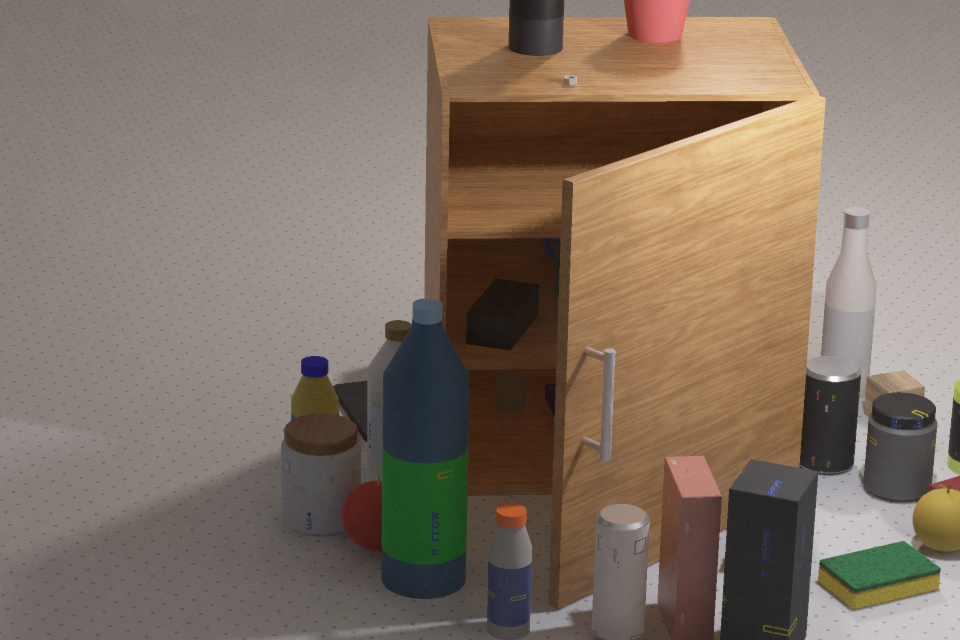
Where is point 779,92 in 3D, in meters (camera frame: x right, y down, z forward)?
(0.316, -0.240, 2.968)

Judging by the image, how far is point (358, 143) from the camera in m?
4.195

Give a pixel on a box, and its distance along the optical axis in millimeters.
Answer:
(689,548), 2777 millimeters

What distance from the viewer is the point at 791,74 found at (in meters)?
3.026

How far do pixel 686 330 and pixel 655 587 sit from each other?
27.2 centimetres

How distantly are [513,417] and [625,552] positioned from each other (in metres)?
0.541

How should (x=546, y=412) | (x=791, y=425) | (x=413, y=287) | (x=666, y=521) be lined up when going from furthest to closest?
(x=413, y=287) > (x=546, y=412) > (x=791, y=425) > (x=666, y=521)

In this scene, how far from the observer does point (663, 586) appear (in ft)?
9.397

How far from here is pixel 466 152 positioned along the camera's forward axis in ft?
10.603

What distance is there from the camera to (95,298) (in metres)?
3.623

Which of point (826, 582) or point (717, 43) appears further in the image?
point (717, 43)

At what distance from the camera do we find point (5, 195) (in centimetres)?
396.3

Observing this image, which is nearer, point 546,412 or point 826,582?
point 826,582

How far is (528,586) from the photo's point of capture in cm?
281.4

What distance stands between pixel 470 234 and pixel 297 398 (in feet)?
0.902

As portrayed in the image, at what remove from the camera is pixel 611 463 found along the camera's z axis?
2.874 m

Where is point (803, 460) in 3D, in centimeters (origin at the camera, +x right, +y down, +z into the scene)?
(36.7, 15.9, 319.2)

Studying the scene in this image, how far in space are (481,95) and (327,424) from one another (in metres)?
0.393
